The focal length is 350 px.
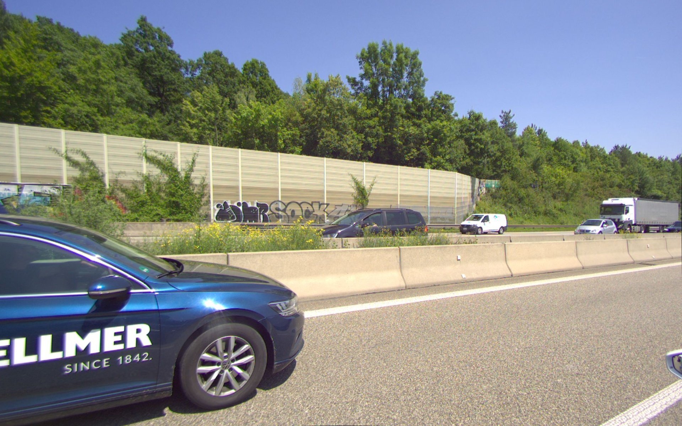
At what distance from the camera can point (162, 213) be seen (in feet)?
74.2

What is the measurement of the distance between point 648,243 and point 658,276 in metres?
6.01

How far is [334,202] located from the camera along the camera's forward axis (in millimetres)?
29605

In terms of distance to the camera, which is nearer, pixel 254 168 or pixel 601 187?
pixel 254 168

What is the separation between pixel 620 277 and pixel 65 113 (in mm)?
36494

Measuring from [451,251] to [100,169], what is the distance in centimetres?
2171

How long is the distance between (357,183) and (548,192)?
4090 centimetres

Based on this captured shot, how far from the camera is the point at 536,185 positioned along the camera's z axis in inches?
2386

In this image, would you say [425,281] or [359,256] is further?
[425,281]

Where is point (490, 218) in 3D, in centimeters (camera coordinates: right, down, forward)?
(1358, 22, 3244)

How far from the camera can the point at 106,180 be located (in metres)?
21.2

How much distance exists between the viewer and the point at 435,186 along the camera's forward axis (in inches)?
1419

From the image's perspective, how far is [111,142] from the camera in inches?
835

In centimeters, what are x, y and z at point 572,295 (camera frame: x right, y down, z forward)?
(441, 147, 673)

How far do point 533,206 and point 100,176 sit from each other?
5504cm

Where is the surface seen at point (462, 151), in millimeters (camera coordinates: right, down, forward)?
(14914, -7696, 43850)

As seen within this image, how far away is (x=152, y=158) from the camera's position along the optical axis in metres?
22.4

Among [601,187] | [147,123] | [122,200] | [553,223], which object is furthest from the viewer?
[601,187]

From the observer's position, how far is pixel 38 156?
19.6 metres

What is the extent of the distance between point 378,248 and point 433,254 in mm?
1564

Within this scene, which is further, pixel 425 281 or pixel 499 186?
pixel 499 186

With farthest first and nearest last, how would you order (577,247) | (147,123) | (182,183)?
(147,123) > (182,183) > (577,247)

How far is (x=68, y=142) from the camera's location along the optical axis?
20201mm
